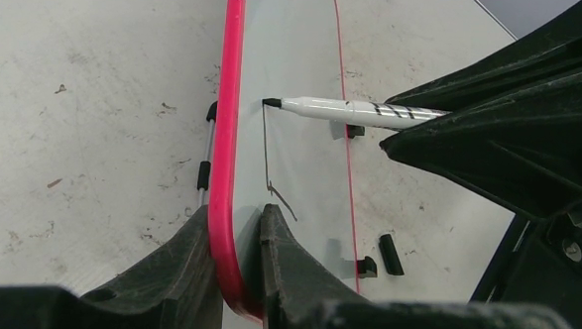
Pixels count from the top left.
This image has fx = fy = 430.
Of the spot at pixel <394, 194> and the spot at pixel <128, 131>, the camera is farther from the spot at pixel <394, 194>.
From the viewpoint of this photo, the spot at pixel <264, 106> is 165 mm away.
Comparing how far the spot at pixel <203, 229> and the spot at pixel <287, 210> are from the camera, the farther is the spot at pixel <287, 210>.
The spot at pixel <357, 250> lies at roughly 429 mm from the camera.
